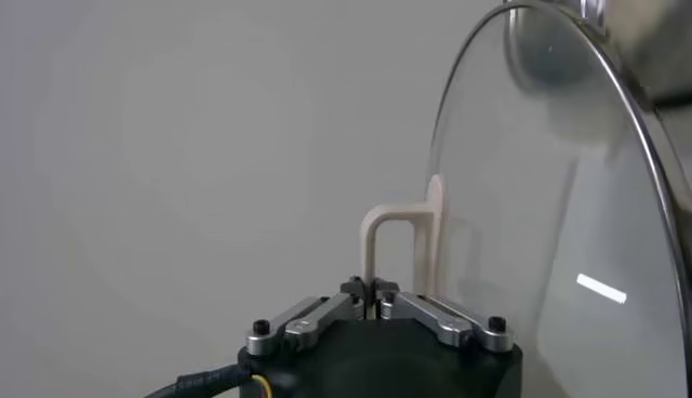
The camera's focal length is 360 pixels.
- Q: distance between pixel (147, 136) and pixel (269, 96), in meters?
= 0.212
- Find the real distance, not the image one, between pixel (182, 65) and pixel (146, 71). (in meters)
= 0.058
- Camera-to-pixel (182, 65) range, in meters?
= 0.544
